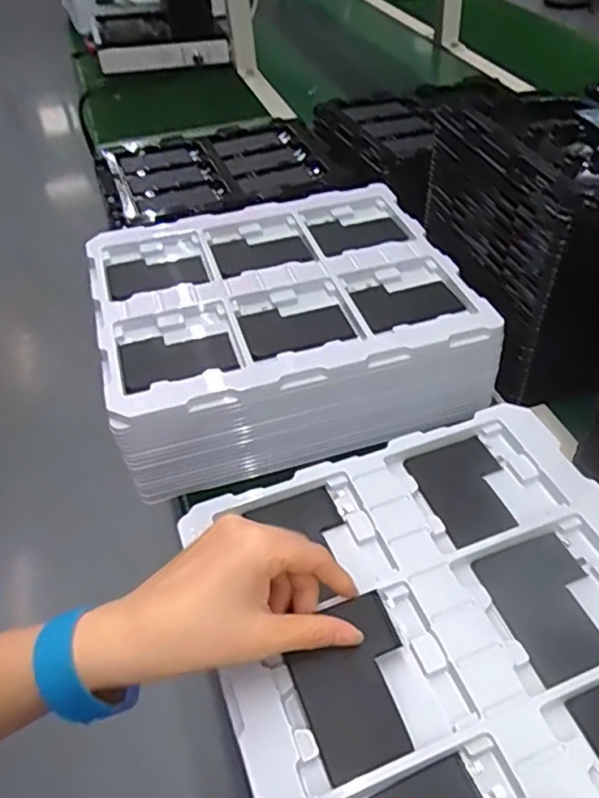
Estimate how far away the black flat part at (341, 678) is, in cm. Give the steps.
Edge pixels: (326, 608), (385, 764)
Real span: about 9.2 cm
Span in the image = sqrt((385 - 326)^2 + (764 - 608)^2) = 167 px
Focal length: about 610 px
Distance = focal length * real span / span in the image = 610 * 9.2 / 167 = 33.6 cm
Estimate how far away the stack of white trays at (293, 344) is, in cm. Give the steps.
Edge pixels: (103, 394), (504, 323)
Real span: about 38.8 cm
Span in the image = sqrt((504 - 103)^2 + (394 - 323)^2) = 407 px
Distance = focal length * real span / span in the image = 610 * 38.8 / 407 = 58.2 cm
